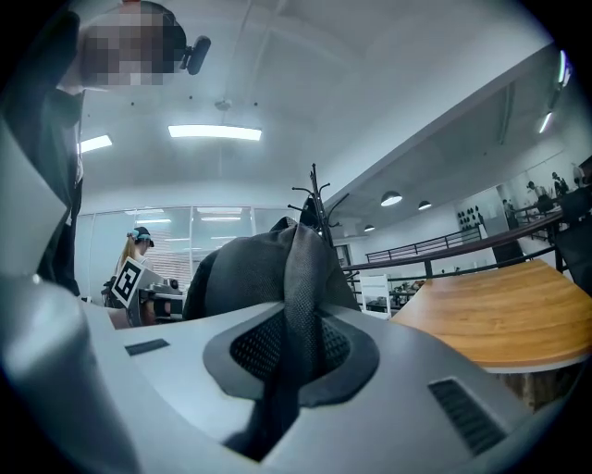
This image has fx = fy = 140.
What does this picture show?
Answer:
A wide-angle view from a grey gripper holding or touching dark fabric, in a bright indoor workspace with people and a wooden table.
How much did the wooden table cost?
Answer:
The photo can't tell me that.
depth of the rack at (317,199)
Answer:
0.83 meters
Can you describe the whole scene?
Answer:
A grey gripper fills the bottom of the view, with a bunch of black fabric at its centre. A person wearing headgear stands close by at the upper left, and another person is further back near a glass wall. On the right is a wood-topped table, with a railing and more of the room behind it, under white ceiling lights.
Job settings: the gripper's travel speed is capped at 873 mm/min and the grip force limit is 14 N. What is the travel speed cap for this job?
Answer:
873 mm/min
